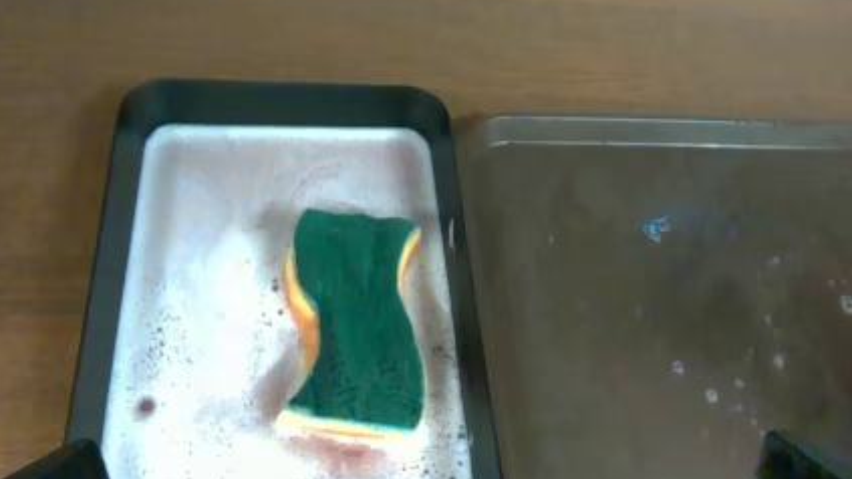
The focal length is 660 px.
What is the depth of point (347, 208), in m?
0.39
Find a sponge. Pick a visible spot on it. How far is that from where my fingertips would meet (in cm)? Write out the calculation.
Where the fingertips would meet: at (431, 472), depth ≈ 9.5 cm
Sponge: at (361, 397), depth ≈ 30.4 cm
Ahead = object depth - fingertip depth = 30.4 - 9.5 = 20.9 cm
Right of the fingertips ≈ -3.5 cm
Down from the fingertips ≈ 3.9 cm
Total distance = √(ahead² + right² + down²) = √(20.9² + (-3.5)² + 3.9²) = 21.5 cm
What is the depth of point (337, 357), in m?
0.31
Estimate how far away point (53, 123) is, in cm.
39.3
